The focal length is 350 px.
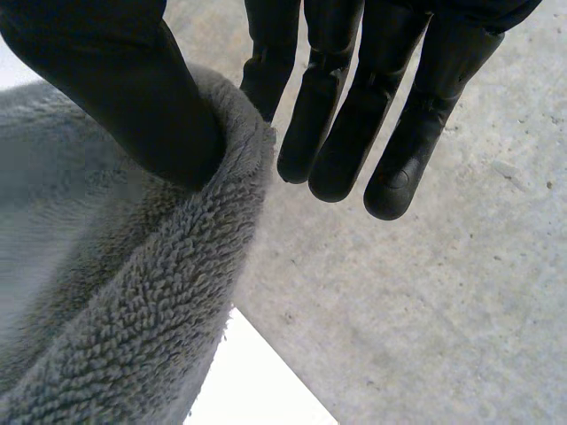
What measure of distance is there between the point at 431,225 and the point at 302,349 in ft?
1.190

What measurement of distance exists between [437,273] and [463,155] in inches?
8.85

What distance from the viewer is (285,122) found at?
2.471ft

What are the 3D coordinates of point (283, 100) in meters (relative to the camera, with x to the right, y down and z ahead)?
(0.006, -0.236, 0.755)

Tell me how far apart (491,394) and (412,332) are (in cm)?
16.5

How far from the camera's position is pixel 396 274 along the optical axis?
67.5 cm

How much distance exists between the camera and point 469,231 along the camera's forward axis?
63.7 centimetres

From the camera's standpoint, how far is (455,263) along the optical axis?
643 mm

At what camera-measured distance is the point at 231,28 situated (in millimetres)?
799

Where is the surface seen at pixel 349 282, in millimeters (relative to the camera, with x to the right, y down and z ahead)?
(139, 148, 703)

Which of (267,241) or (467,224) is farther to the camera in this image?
(267,241)

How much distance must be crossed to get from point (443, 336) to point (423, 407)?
141 mm

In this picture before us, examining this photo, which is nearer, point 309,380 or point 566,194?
point 566,194

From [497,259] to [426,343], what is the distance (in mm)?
201

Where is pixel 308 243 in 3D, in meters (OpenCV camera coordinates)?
(0.059, 0.072, 0.731)

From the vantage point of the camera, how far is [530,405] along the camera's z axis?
0.601m

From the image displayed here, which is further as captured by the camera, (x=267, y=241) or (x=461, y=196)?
(x=267, y=241)

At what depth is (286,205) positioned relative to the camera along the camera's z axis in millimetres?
748

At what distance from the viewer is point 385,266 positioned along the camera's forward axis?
681 mm

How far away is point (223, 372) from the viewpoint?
57.3 cm

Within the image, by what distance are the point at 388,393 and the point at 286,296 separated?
27.2 centimetres
